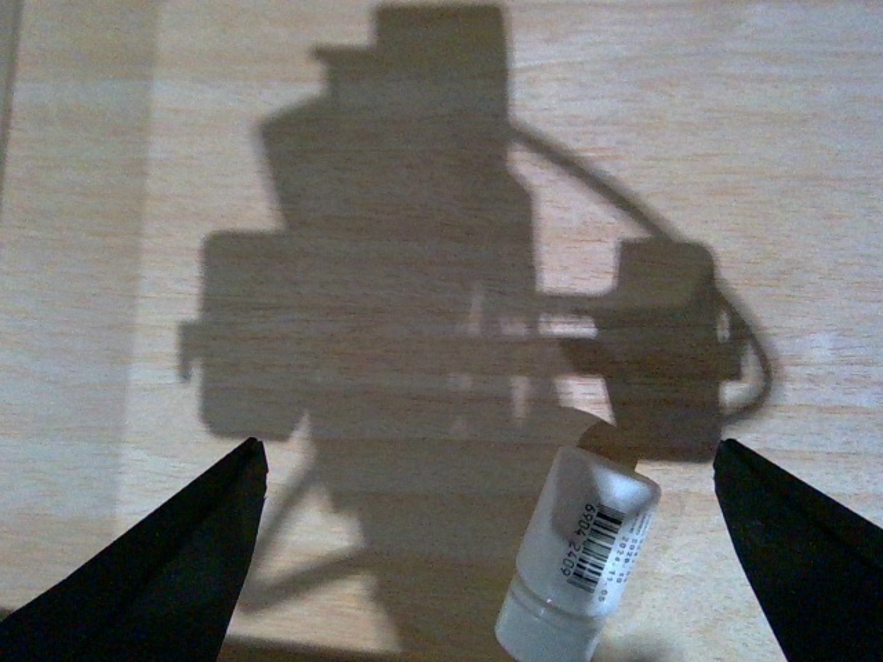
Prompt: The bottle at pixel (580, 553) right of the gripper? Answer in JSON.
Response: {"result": true}

